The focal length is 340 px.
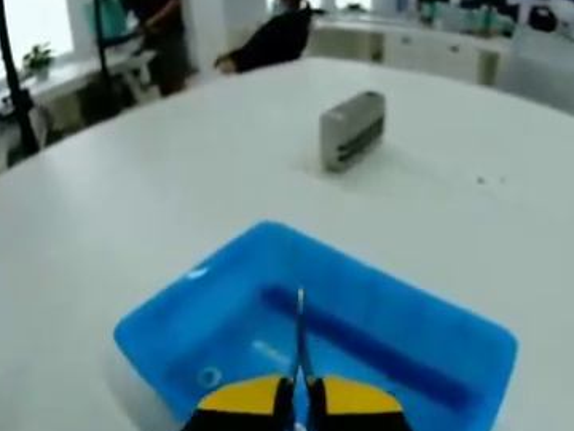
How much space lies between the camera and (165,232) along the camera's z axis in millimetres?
305

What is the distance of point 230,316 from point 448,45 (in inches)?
95.07

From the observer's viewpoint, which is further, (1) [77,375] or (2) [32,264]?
(2) [32,264]

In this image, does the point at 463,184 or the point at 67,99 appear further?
the point at 67,99

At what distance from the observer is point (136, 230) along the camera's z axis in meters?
0.309

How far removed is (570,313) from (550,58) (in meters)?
1.279

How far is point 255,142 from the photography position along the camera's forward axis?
1.519 ft

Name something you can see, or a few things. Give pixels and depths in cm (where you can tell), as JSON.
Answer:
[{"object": "blue container", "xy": [421, 332], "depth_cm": 16.4}, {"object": "tweezers", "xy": [302, 345]}]

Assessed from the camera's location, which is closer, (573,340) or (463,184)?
(573,340)

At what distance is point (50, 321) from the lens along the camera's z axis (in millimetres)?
215

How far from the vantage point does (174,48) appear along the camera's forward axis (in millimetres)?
2134

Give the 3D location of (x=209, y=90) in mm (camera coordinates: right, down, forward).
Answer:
(-182, -291, 742)

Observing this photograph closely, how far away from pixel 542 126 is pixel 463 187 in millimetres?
383

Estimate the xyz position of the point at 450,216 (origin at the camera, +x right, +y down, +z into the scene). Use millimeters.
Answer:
(157, 1, 301)

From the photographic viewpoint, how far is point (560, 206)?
301 mm

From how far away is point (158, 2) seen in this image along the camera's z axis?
6.225 ft

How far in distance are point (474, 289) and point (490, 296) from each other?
1.4 centimetres

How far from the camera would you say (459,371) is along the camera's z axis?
154 millimetres
